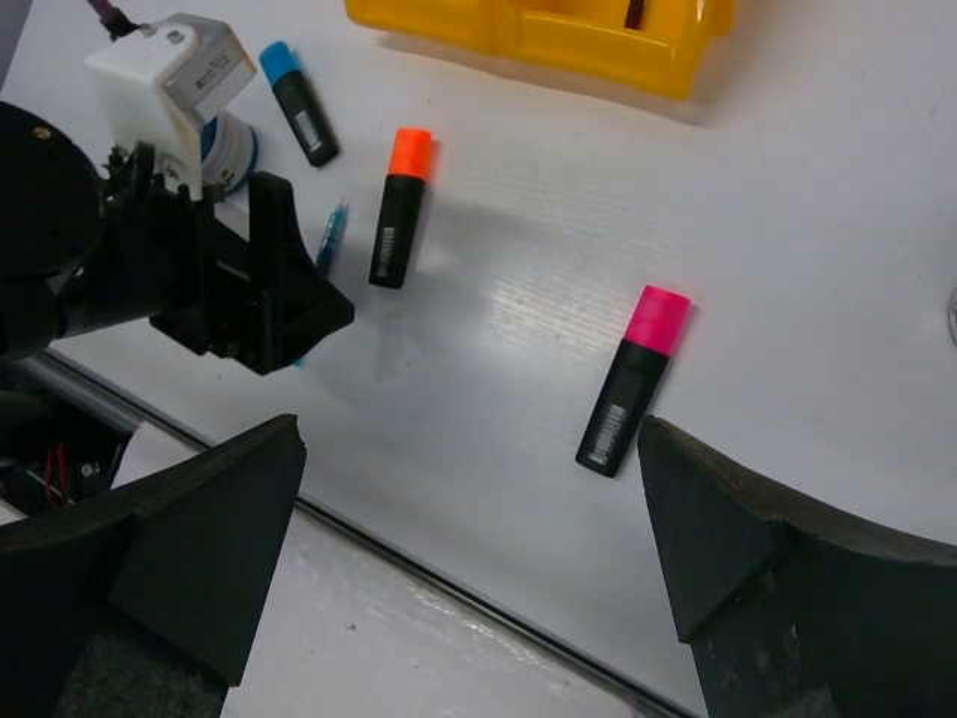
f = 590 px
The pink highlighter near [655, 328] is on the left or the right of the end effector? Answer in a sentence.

The pink highlighter near [655, 328] is positioned to the gripper's right.

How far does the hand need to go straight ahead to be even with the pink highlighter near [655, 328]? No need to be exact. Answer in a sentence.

In the pointing direction, the distance still to close between the jaws and the pink highlighter near [655, 328] is 13 cm.

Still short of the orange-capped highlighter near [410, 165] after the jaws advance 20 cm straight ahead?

Yes.

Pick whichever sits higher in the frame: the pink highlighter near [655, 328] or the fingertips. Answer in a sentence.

The pink highlighter near [655, 328] is higher in the frame.

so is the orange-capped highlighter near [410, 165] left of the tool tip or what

Yes.

